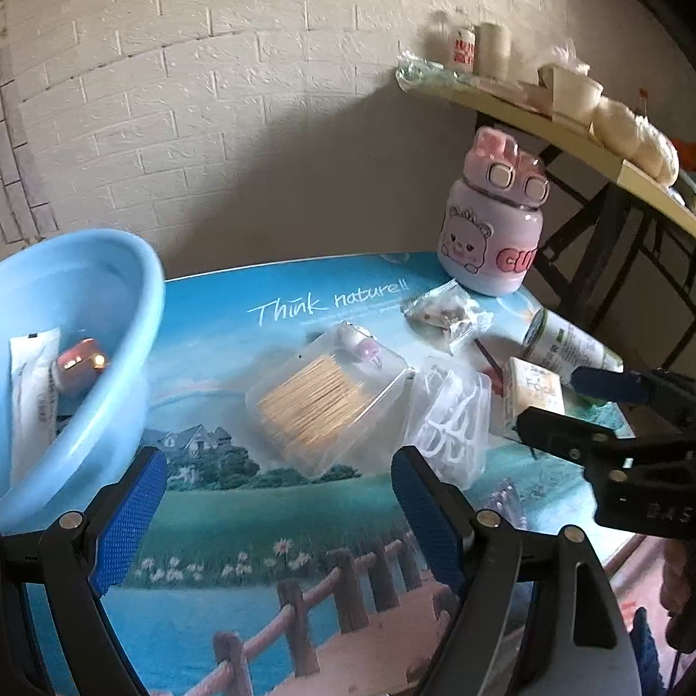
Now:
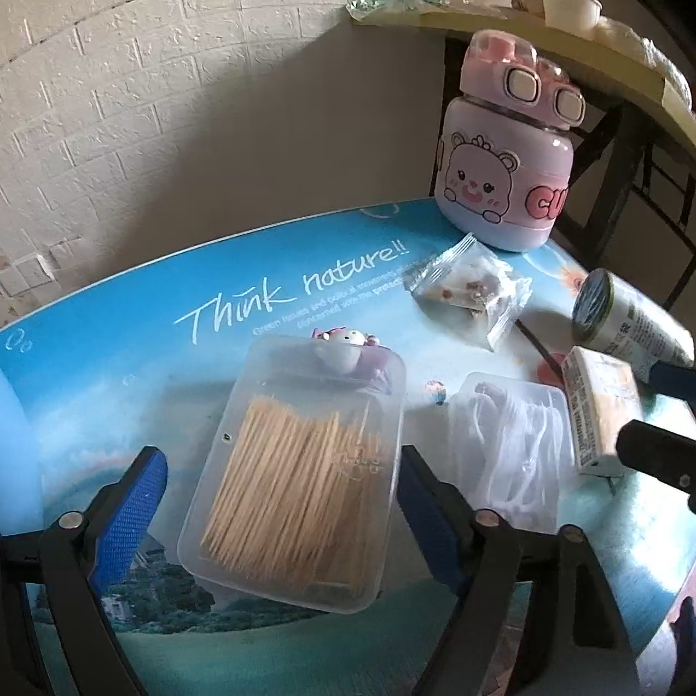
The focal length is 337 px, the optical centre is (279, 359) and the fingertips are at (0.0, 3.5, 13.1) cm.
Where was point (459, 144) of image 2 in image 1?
[453, 215]
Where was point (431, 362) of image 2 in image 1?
[409, 355]
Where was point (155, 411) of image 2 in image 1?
[232, 361]
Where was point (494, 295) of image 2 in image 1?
[458, 320]
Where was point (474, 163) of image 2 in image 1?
[461, 229]
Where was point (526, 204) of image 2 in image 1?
[497, 261]
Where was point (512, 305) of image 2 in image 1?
[473, 329]
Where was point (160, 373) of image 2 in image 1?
[236, 340]
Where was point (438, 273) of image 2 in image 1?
[424, 303]
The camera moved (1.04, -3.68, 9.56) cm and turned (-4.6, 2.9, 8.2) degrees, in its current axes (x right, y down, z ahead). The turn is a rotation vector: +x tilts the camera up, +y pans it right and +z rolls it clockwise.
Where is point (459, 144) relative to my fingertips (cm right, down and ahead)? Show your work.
Same point in image 1: (453, 215)
Lens distortion: too large to triangulate
Depth by eye ~ 16.4 cm
Right of the camera ~ 11.9 cm
Down from the camera ~ -14.2 cm
From the fingertips = (right, down, depth) - fingertips = (11.9, -14.2, 16.4) - (0.0, 3.5, 13.1) = (11.9, -17.7, 3.3) cm
Between the fingers? no
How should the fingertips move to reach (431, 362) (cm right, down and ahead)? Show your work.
Same point in image 1: (409, 355)
Lens distortion: small
Corrected for the turn = (409, 355) rotated by (4.6, -2.9, -8.2) degrees = (387, 311)
Shift in y = 311 - 362 = -51 px
Pixels from centre = 311 - 359 = -48 px
Depth = (focal length * move down - pixels from centre * move ahead) / shift = (337 * (-3.68) - (-48) * 9.56) / (-51) = (-1240.16 - (-458.88)) / (-51) = -781.28 / (-51) = 15.3 cm
Right of the camera ~ 7.4 cm
Down from the camera ~ 0.1 cm
From the fingertips = (right, down, depth) - fingertips = (7.4, 0.1, 15.3) - (0.0, 3.5, 13.1) = (7.4, -3.4, 2.2) cm
Between the fingers? no
